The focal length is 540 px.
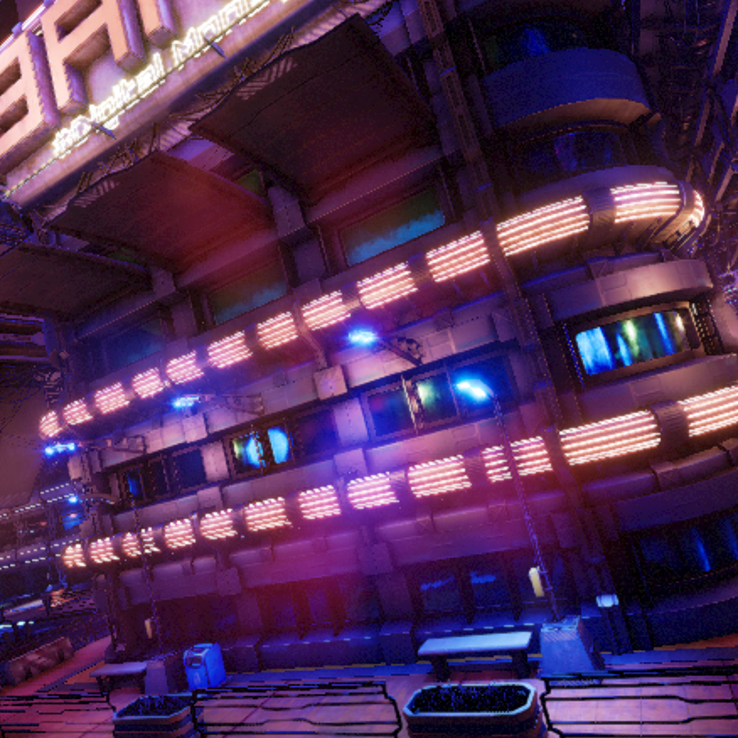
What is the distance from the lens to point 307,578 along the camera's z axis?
48.1 feet

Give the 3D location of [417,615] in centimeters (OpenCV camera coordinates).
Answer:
(124, 643, 1383)

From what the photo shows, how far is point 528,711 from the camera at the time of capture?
8.32m

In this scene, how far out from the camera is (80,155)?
57.5 ft

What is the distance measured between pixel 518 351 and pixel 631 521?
437 cm

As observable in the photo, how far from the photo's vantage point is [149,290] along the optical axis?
17.5 meters

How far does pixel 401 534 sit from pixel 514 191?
347 inches

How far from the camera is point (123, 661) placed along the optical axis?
57.0 ft

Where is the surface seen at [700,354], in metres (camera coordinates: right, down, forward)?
(7.75, -0.31, 12.82)

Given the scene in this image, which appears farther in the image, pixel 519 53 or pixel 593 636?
pixel 519 53

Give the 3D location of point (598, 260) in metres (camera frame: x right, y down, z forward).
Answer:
(5.06, -2.37, 12.09)

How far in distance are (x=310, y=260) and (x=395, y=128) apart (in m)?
4.16

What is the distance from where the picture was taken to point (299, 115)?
38.7 feet

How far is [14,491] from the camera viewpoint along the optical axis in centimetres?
3016

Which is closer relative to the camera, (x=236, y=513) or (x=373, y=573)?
(x=373, y=573)

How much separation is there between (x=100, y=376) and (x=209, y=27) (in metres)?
11.8

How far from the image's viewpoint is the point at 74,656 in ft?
73.9

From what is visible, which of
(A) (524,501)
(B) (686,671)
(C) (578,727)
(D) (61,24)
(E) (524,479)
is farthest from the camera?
(D) (61,24)

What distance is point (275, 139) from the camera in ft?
40.6

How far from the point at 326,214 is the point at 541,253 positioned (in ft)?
19.2

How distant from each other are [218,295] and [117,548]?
860 cm

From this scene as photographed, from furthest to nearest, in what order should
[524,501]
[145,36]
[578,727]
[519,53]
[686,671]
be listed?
1. [145,36]
2. [519,53]
3. [524,501]
4. [578,727]
5. [686,671]

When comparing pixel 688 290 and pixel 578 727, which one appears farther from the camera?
pixel 688 290
